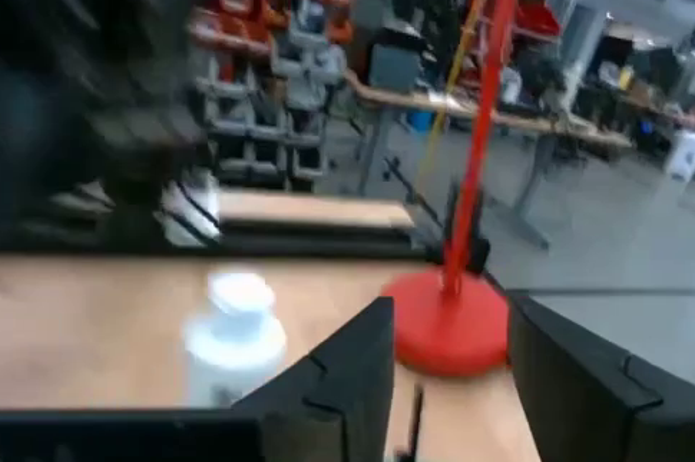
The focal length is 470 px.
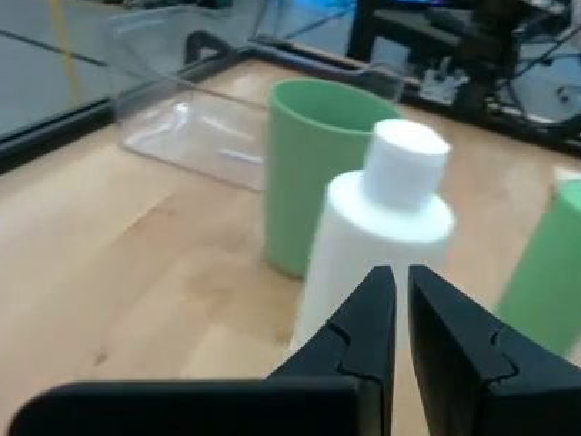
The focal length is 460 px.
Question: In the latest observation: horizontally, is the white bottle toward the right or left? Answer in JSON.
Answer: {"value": "right"}

